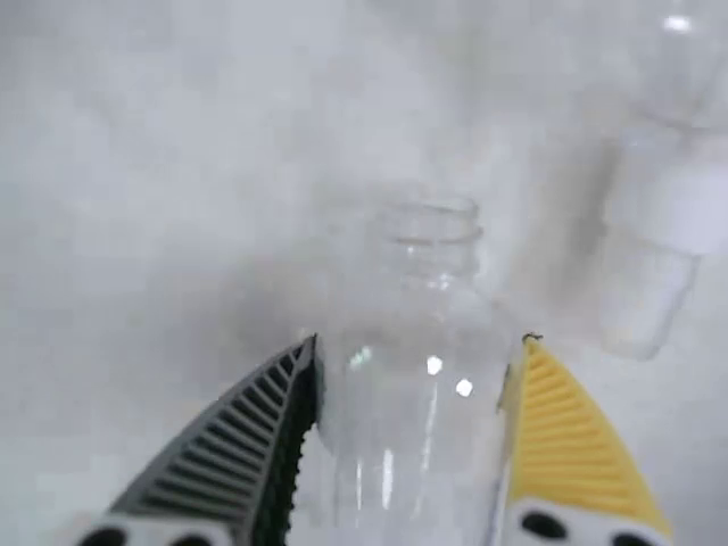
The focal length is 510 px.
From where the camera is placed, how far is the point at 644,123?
4.53 inches

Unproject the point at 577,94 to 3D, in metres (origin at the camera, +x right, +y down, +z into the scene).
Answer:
(0.046, -0.039, 0.112)

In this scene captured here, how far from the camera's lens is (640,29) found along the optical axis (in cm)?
10.5

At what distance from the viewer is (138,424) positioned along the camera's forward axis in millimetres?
157

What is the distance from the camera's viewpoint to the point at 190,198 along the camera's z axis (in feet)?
0.390

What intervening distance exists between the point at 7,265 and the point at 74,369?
3.4cm

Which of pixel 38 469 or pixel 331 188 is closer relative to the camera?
pixel 331 188

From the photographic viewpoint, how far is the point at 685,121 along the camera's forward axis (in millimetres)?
115

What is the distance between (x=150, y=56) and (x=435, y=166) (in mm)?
65

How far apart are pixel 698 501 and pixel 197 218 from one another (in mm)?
193

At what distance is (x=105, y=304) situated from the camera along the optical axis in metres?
0.134

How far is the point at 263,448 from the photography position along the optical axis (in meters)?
0.093

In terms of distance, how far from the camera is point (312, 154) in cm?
11.7

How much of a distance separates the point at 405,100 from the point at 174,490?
0.087 metres

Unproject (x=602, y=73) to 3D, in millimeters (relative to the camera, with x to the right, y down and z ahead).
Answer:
(50, -43, 110)

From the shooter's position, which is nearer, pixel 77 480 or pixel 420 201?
pixel 420 201

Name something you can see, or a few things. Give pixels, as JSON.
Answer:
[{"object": "clear uncapped bottle", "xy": [423, 278]}]
